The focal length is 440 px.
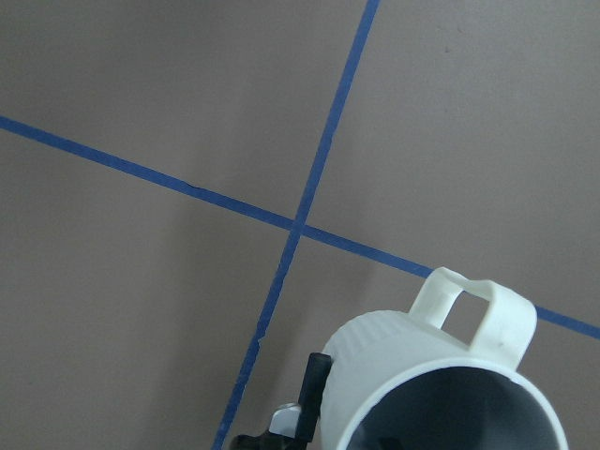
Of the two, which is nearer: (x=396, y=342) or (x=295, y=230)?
(x=396, y=342)

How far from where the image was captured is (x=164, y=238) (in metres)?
0.37

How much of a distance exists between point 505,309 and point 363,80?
9.84 inches

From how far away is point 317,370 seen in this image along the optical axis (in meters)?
0.20

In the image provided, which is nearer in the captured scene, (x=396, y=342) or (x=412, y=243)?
(x=396, y=342)

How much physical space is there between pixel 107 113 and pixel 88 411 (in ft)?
0.83

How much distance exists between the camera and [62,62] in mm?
364

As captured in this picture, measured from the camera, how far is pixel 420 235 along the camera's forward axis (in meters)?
0.38

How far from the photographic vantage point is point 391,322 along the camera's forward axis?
0.678ft

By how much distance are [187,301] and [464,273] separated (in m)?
0.24

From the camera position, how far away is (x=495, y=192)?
1.250 ft

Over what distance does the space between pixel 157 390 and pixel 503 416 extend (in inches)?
11.08

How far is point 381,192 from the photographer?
14.85 inches

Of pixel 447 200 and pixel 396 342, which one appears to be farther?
pixel 447 200

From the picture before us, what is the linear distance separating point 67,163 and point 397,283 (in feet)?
0.98

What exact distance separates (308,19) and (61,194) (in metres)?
0.26

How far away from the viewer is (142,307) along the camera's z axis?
37.1 cm

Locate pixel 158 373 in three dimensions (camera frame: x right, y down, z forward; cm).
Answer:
(-12.1, 12.5, 37.3)

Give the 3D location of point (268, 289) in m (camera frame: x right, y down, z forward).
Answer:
(-0.027, 0.053, 0.375)

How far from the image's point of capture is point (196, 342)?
37.4cm

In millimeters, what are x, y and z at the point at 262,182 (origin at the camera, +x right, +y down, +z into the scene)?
(-33, -39, 373)
